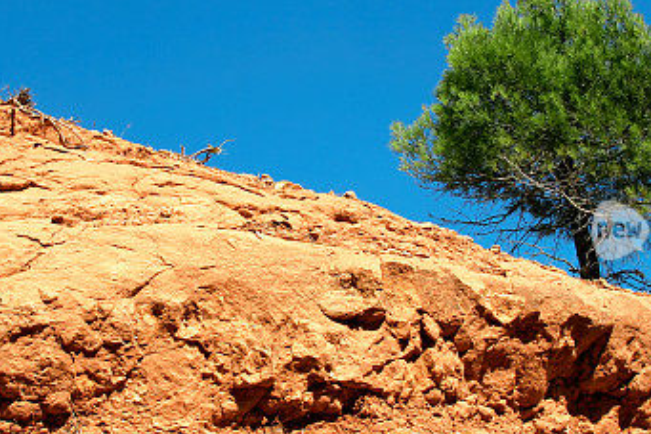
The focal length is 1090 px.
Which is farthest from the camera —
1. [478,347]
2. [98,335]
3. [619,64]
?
[619,64]

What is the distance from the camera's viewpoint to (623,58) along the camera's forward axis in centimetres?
1828

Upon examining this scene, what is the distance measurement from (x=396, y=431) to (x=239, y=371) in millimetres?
1075

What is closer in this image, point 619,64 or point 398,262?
point 398,262

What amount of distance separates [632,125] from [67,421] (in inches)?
534

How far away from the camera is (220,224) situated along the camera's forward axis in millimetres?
7596

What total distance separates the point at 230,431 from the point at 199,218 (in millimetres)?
1772

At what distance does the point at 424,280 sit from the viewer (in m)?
7.45

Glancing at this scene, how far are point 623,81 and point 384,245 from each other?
1106cm

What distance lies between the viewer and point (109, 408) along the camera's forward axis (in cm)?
624

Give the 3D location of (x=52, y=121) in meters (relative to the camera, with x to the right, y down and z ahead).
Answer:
(-2.31, -0.81, 9.09)

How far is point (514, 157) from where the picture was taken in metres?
18.3

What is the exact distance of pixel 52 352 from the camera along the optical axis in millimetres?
6168

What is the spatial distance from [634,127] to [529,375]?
10.9 meters

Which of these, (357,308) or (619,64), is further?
(619,64)

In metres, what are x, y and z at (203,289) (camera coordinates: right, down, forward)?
(-0.75, 0.45, 6.69)

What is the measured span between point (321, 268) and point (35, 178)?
2284 millimetres

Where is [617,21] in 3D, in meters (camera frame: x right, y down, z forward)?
(4.88, -3.26, 18.74)

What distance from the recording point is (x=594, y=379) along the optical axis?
8161 millimetres

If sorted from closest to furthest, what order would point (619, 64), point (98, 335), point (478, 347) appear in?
point (98, 335)
point (478, 347)
point (619, 64)

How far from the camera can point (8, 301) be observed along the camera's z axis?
20.6ft

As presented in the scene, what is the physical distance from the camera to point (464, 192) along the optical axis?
62.7 ft

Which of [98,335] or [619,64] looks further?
[619,64]
